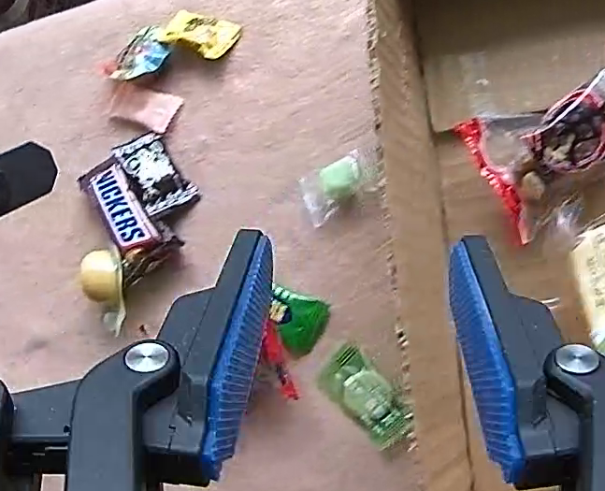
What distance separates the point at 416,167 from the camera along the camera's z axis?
0.225 metres

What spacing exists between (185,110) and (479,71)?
6.29 inches

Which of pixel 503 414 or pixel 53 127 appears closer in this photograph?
pixel 503 414

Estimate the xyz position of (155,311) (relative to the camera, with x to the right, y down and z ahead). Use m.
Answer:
(-0.076, 0.037, 0.295)

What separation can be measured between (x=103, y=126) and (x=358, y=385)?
0.210 m

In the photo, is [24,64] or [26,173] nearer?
[26,173]

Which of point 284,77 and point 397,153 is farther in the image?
point 284,77

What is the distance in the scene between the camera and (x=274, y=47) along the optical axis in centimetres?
29.6

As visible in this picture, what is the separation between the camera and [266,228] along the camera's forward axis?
0.281 metres

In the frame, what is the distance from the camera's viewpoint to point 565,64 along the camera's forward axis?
0.760 ft

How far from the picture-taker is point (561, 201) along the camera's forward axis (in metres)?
0.213

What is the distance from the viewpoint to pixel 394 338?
0.250 meters

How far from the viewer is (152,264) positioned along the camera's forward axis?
0.292m

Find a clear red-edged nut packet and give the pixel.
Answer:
[568,137]

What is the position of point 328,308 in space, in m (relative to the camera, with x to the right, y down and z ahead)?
(0.011, 0.029, 0.261)

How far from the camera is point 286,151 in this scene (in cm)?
28.4

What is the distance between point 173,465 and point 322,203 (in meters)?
0.204

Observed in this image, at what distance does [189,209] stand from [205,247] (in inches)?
0.91
